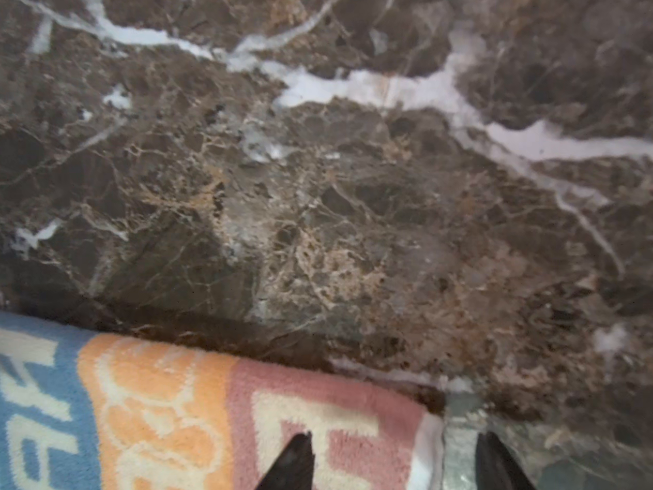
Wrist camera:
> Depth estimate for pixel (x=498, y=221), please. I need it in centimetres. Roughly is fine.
9
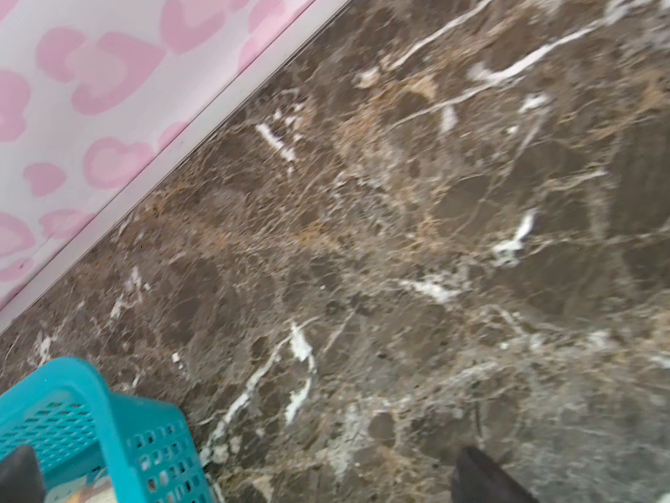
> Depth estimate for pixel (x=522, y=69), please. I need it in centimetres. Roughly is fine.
26
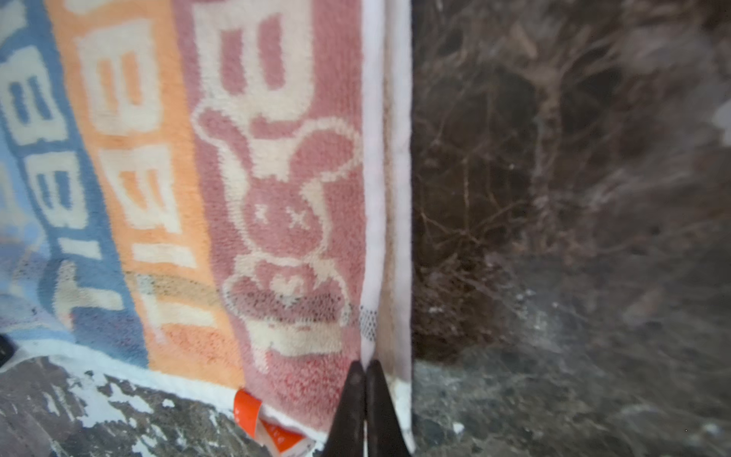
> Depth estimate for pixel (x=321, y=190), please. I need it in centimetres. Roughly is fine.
9
